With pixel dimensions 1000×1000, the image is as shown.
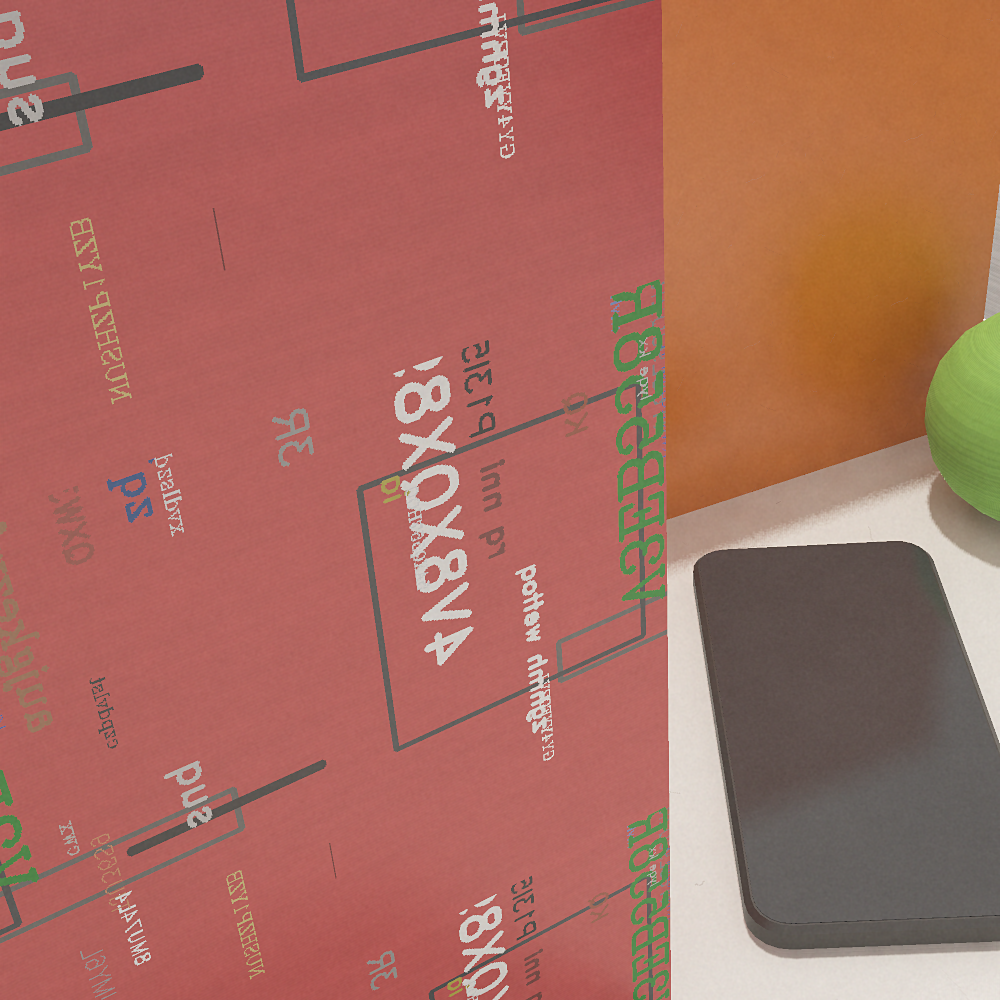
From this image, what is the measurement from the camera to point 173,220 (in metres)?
0.20

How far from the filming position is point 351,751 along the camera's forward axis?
26.6 centimetres

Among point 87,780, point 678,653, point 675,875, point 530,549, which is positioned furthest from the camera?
point 678,653

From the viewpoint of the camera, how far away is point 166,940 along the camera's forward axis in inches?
10.40

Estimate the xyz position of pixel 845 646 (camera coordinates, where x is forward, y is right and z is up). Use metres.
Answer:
(0.443, 0.096, -0.041)

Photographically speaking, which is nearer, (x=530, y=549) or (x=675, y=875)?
(x=530, y=549)

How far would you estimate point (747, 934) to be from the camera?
374mm

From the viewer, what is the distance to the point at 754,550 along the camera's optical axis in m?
0.48

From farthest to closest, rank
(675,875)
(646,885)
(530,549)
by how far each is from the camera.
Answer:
(675,875), (646,885), (530,549)

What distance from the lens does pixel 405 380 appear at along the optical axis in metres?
0.24

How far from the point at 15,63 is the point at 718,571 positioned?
323mm

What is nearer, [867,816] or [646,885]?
[646,885]

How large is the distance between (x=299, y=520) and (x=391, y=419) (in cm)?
2.0

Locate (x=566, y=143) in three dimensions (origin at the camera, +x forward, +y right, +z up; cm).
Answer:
(23.2, 1.0, 5.2)

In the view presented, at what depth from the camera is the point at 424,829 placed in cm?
28.5

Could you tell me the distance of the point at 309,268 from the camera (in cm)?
21.9

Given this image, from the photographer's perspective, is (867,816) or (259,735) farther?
(867,816)

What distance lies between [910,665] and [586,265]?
0.754 feet

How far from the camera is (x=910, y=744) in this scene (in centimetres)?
41.0

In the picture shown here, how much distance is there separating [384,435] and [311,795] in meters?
0.07

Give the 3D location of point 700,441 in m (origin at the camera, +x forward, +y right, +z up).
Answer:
(0.502, 0.063, 0.018)

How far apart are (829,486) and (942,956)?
191mm

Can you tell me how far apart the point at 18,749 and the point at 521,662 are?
88 millimetres
